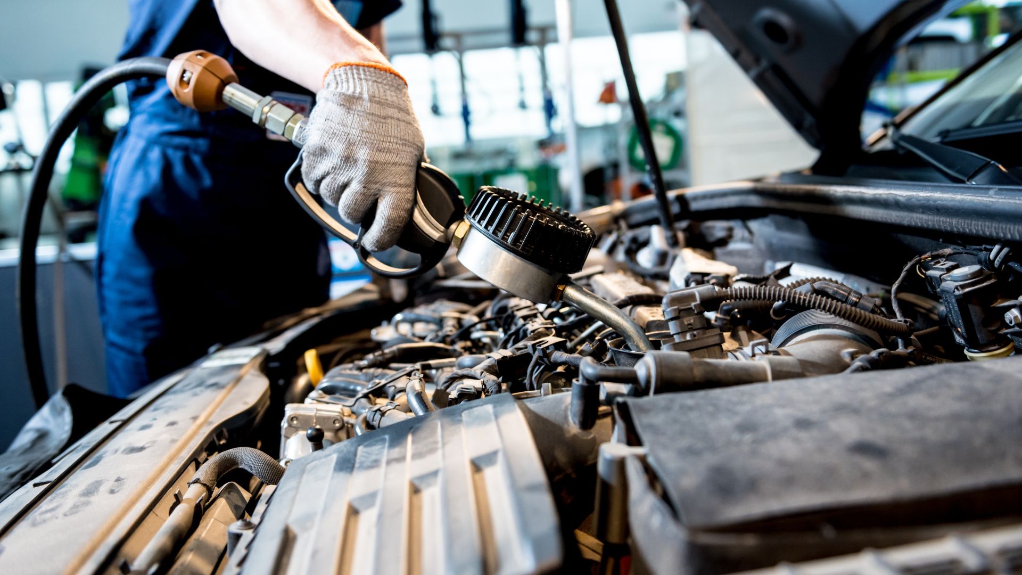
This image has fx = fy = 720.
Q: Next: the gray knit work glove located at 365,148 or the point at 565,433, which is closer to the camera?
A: point at 565,433
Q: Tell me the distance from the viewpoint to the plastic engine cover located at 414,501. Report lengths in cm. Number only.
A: 38.4
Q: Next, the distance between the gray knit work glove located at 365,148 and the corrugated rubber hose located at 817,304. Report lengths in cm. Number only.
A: 35.9
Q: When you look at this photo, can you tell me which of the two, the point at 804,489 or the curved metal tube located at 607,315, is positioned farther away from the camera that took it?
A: curved metal tube located at 607,315
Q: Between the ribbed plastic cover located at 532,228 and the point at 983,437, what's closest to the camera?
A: point at 983,437
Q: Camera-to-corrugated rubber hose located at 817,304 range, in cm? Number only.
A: 49.8
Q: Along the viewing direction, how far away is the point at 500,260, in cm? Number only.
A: 53.6
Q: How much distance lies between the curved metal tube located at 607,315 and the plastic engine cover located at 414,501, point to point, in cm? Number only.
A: 21.6
